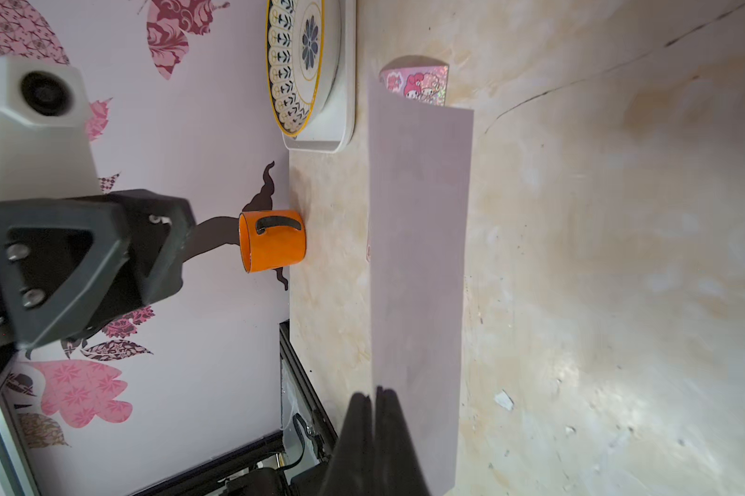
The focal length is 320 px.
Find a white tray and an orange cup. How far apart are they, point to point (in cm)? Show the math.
White tray: at (327, 135), depth ≈ 38.5 cm
Orange cup: at (270, 231), depth ≈ 45.5 cm
Offset in the image plane ≈ 14.2 cm
Depth offset = 45.5 - 38.5 = 7.0 cm
Straight-line distance = sqrt(offset in the image plane^2 + depth offset^2) = sqrt(14.2^2 + 7.0^2) = 15.8 cm
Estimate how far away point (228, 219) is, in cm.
57.1
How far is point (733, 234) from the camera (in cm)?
11.0
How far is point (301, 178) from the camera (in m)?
0.485
